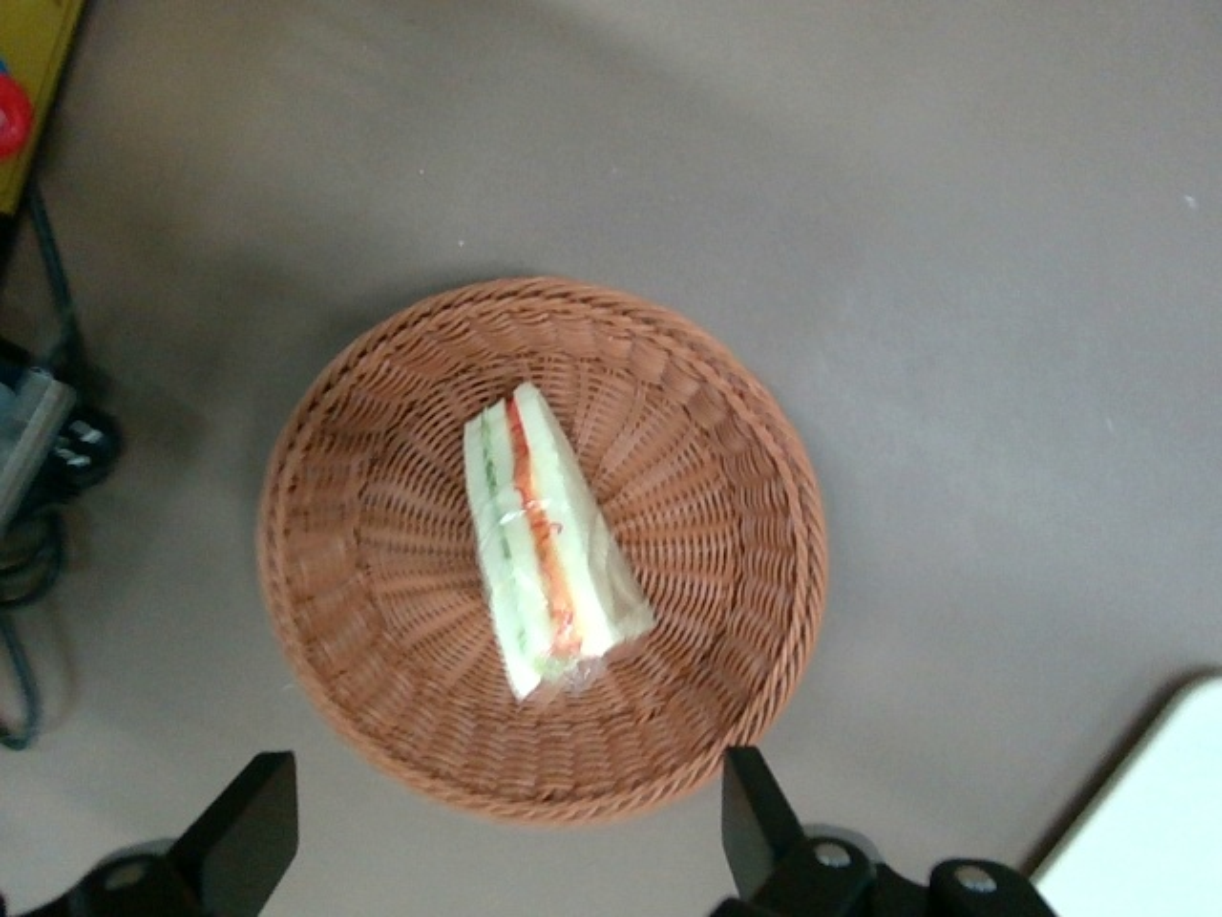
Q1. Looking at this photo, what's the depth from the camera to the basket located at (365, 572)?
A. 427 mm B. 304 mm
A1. A

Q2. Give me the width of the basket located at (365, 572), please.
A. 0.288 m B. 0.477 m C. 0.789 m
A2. A

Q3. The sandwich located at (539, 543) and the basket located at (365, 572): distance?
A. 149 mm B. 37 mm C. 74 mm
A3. A

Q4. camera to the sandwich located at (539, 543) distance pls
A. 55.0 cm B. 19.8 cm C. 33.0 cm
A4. C

